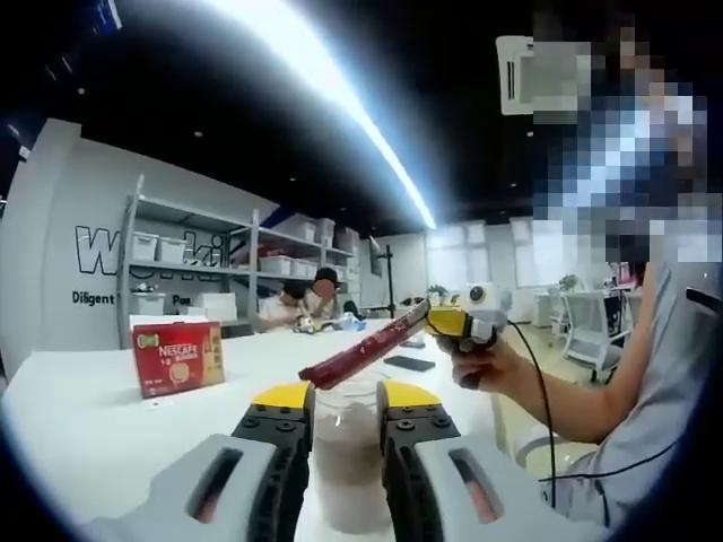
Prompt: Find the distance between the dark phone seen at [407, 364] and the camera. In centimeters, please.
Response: 70.3 cm

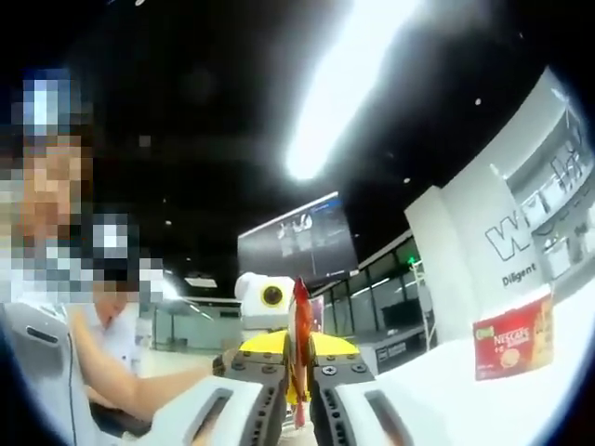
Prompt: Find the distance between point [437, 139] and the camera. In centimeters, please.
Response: 171.1 cm

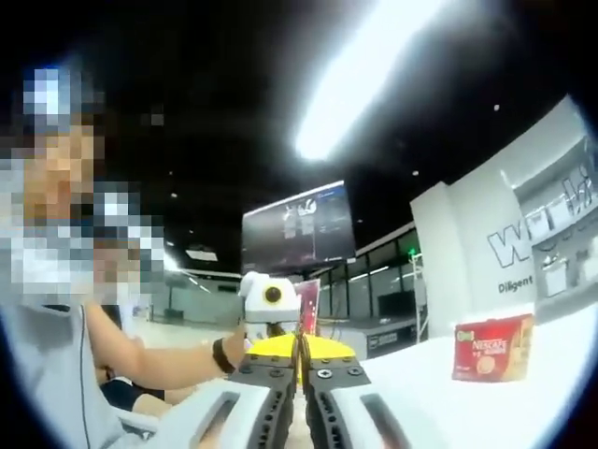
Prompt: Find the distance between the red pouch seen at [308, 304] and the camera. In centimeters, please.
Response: 75.2 cm

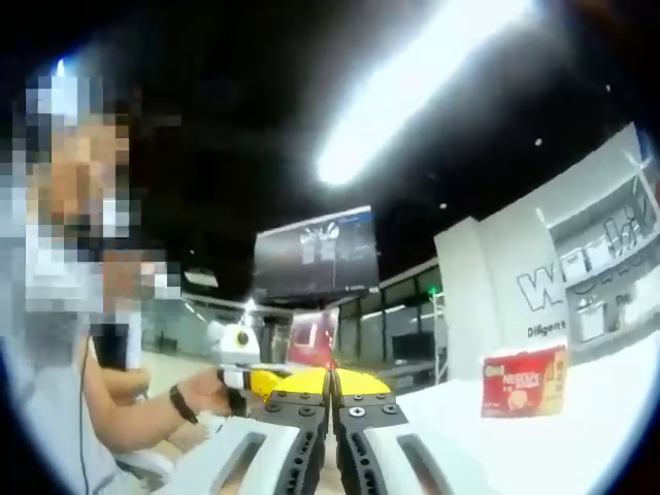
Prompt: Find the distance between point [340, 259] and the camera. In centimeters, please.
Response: 82.1 cm

